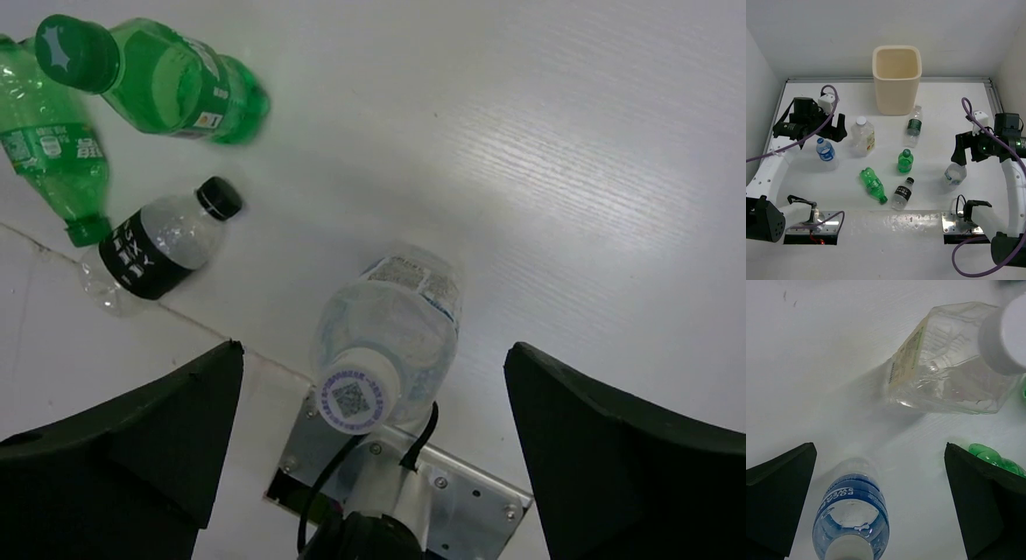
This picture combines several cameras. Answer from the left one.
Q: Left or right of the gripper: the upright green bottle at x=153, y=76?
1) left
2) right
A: 1
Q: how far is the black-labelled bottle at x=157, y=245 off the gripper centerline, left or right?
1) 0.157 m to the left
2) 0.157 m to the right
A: 1
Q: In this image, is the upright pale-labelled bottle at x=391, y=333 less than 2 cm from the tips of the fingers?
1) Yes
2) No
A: 2
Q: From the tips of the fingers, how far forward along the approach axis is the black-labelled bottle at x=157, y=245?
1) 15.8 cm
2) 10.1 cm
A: 1
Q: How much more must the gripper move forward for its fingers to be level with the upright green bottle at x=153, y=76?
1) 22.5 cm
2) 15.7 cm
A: 2
